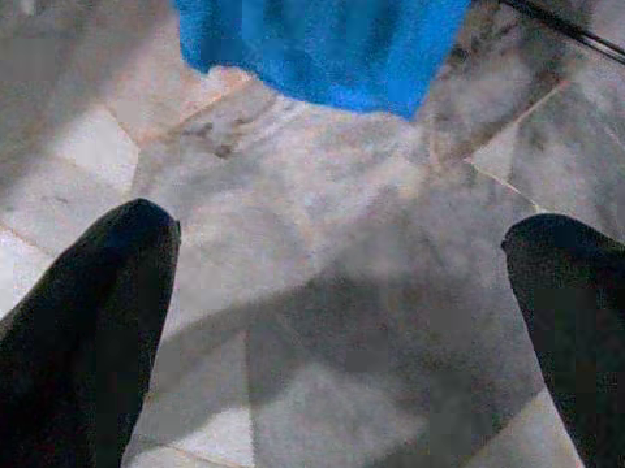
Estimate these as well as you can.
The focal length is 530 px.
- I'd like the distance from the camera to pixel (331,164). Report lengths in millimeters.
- That's 754 millimeters.
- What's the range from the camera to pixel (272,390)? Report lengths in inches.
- That's 26.3 inches.
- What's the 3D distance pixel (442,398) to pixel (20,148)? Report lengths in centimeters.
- Straight line: 67.3 centimeters.
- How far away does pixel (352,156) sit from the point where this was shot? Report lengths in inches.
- About 29.9 inches.
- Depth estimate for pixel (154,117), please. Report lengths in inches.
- Maybe 30.1 inches.
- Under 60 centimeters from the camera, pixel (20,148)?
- no
